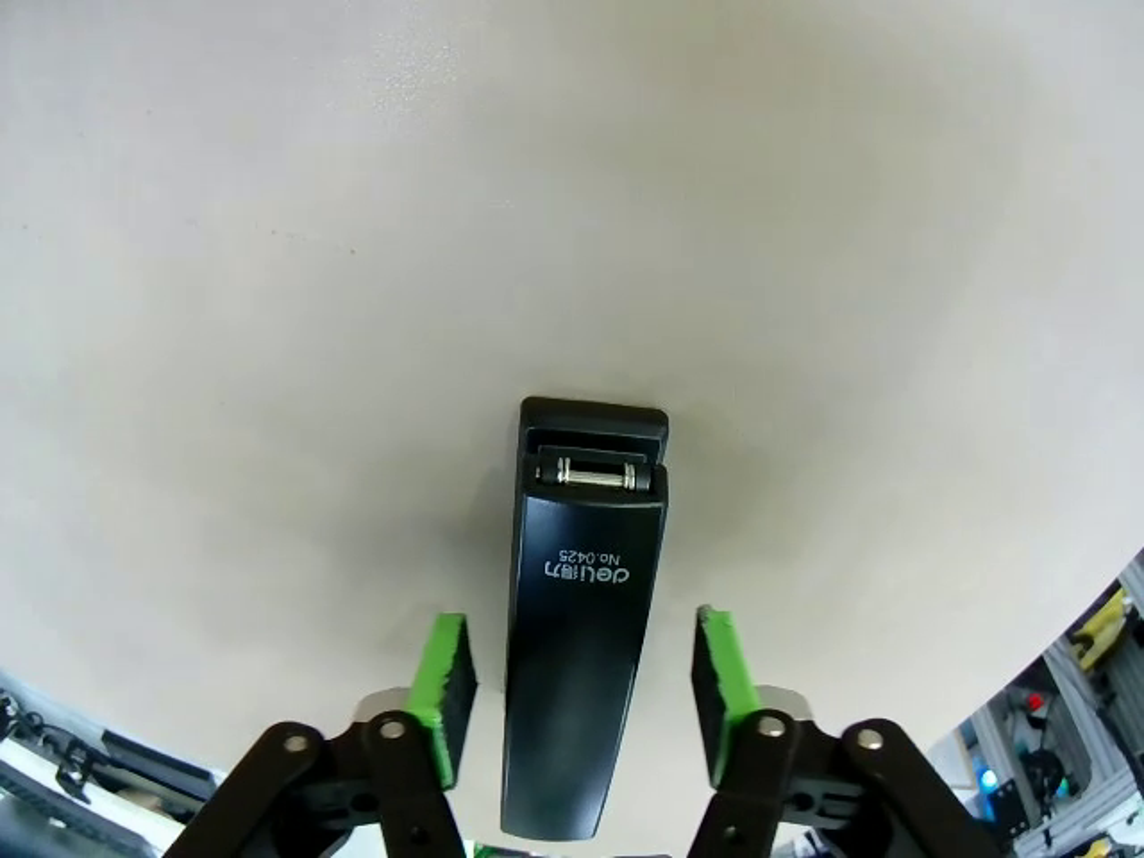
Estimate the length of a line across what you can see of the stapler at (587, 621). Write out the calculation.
Real size ≈ 2.8 cm
Edges: (508, 616), (645, 625)
Size in pixels = sqrt((645 - 508)^2 + (625 - 616)^2) = 137 px
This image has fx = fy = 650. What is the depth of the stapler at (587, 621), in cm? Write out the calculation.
Distance = focal length * real size / size in pixels = 650 * 2.8 / 137 = 13.3 cm
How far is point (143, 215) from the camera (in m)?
0.124
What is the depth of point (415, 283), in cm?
13.1
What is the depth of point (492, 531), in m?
0.168
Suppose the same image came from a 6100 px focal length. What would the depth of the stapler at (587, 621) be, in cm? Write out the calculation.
Distance = focal length * real size / size in pixels = 6100 * 2.8 / 137 = 124.7 cm
